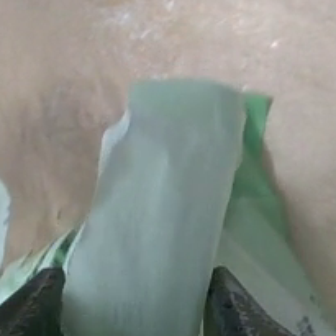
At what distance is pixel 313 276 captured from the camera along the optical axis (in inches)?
11.55

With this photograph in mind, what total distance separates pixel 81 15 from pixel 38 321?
0.853 ft

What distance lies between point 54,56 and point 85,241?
240 millimetres

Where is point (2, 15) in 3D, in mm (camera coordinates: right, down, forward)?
(-97, -89, 373)

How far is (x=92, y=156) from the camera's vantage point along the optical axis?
348 mm

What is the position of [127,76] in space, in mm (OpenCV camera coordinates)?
(-21, -48, 334)

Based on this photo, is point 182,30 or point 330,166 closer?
point 330,166

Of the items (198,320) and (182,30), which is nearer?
(198,320)

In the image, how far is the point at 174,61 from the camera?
0.32 m

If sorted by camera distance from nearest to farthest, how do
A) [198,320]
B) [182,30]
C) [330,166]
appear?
[198,320] → [330,166] → [182,30]

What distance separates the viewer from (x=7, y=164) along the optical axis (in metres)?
0.38

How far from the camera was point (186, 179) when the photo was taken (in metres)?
0.14

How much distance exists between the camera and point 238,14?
30.4 centimetres

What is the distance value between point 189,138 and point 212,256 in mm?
26

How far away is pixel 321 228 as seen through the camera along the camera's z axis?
29.0 cm

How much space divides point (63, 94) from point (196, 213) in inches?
9.22

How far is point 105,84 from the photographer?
341 millimetres

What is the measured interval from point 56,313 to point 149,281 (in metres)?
0.02

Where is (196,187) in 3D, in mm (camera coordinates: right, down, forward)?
(6, 4, 137)

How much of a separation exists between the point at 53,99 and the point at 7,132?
3.9 centimetres

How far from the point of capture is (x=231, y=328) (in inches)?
4.18

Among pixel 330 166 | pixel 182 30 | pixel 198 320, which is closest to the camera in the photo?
pixel 198 320
